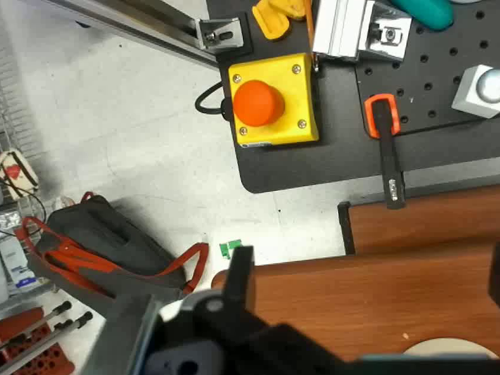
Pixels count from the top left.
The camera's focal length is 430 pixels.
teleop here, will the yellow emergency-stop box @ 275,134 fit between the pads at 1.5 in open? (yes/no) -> No
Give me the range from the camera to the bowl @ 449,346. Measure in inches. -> Somewhere near 16 in.
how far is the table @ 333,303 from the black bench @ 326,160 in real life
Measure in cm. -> Estimated: 15 cm.
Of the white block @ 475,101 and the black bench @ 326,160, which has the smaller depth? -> The white block is nearer the lens.
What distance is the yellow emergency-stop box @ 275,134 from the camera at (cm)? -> Close to 42 cm.
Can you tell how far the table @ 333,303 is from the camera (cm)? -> It's roughly 43 cm from the lens.
